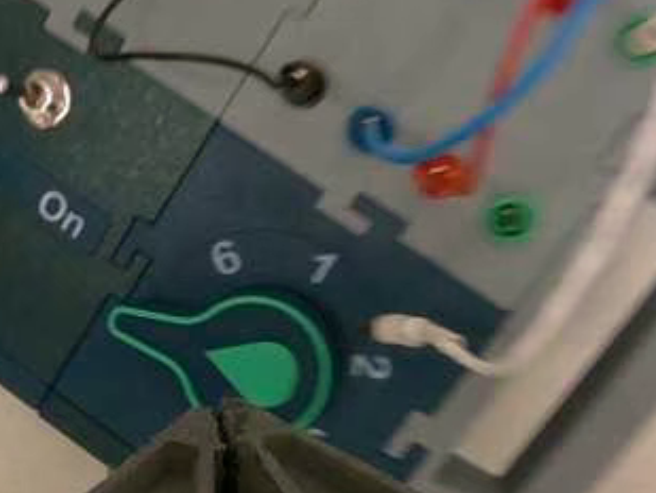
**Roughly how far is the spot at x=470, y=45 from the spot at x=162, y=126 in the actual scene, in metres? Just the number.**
0.09

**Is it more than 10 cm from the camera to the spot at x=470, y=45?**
yes

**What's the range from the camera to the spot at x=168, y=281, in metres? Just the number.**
0.27

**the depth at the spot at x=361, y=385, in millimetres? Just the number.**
271

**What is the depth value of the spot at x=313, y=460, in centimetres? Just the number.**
11

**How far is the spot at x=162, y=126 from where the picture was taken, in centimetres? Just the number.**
27

